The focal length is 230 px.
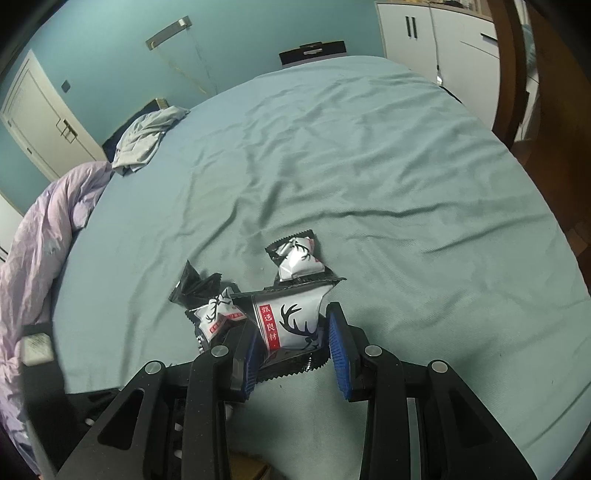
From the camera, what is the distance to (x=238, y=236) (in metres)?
0.271

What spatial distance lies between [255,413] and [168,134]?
2.479 feet

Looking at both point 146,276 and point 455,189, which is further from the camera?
point 146,276

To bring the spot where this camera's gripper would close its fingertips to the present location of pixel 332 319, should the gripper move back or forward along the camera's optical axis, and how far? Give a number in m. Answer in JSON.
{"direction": "back", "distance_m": 0.031}

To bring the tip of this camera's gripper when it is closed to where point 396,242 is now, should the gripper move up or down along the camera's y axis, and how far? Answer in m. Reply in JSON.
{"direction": "up", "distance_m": 0.045}

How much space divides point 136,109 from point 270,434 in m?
2.012

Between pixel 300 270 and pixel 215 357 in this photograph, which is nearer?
pixel 215 357

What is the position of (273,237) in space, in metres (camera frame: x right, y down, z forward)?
(-0.025, -0.015, 0.256)

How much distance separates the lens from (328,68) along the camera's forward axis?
0.496 m

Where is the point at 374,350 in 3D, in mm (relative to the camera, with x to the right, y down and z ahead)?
(29, 37, 75)

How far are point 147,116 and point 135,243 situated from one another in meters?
0.650

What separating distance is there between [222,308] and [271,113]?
1.321 feet

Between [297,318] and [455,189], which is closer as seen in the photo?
[297,318]

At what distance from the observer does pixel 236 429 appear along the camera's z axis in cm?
16.7

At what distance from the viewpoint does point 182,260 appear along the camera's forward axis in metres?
0.281

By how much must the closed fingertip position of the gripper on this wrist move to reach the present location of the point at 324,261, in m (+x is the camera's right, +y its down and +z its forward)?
(0.028, -0.025, 0.097)

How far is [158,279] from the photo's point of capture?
0.919 ft

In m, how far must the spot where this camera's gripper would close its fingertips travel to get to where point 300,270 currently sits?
0.076

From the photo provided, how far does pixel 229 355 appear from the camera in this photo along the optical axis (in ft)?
0.241

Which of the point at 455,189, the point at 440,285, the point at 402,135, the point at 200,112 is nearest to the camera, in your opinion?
the point at 440,285

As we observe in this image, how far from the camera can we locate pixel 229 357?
7.3 cm

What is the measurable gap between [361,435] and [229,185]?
354mm

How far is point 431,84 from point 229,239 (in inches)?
21.58

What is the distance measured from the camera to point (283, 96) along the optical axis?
1.481 ft

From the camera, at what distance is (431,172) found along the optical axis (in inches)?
9.34

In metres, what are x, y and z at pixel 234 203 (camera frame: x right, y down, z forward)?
(-0.083, -0.065, 0.298)

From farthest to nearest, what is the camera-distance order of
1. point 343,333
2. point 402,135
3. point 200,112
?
1. point 200,112
2. point 402,135
3. point 343,333
